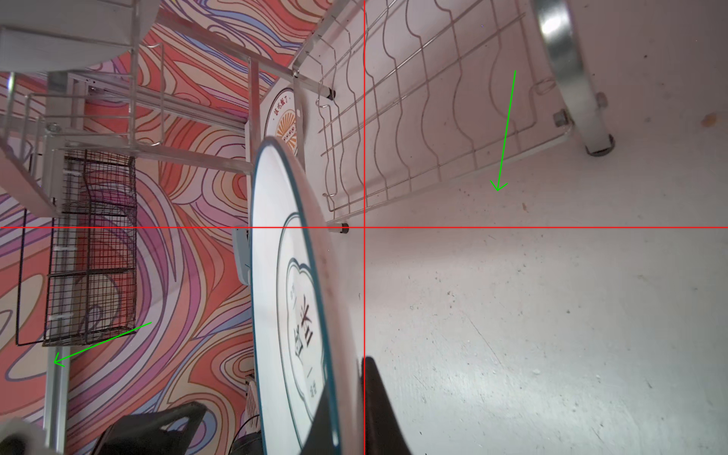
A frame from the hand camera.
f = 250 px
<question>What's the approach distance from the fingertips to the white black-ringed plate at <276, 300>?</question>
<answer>The white black-ringed plate at <276, 300>: 0.088 m.</answer>
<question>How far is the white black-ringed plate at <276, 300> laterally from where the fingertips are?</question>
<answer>0.054 m left.</answer>
